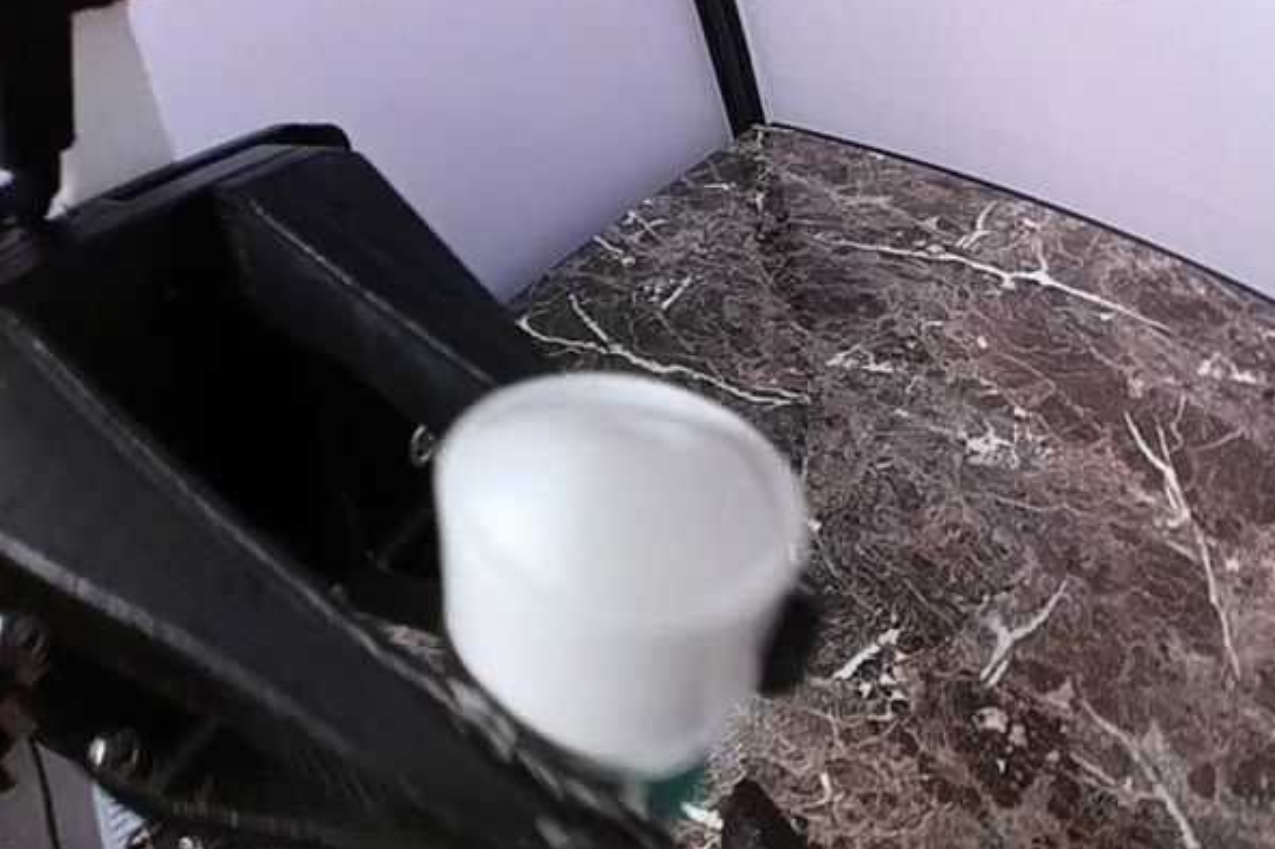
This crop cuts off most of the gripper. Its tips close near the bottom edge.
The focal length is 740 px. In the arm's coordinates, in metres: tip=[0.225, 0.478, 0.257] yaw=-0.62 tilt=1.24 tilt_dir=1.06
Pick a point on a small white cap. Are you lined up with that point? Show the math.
Small white cap: pixel (623, 520)
Where the gripper would land if lowered straight down: (583, 816)
Offset right in the picture ≈ 0.024 m
Offset up in the picture ≈ -0.003 m
Picture right, in the arm's axes = (cos(yaw), sin(yaw)) = (cos(-0.62), sin(-0.62)) = (0.814, -0.581)
Picture up, in the arm's axes = (-sin(yaw), cos(yaw)) = (0.581, 0.814)
Move = offset right * picture right + offset up * picture up = 0.024 * (0.814, -0.581) + (-0.003) * (0.581, 0.814) = (0.018, -0.016) m
New position = tip + move = (0.225, 0.478) + (0.018, -0.016) = (0.243, 0.462) m
Distance to move = sqrt(0.018^2 + (-0.016)^2) = 0.024 m
Lined up (within 0.02 m)? 0.024 >= 0.02, so no
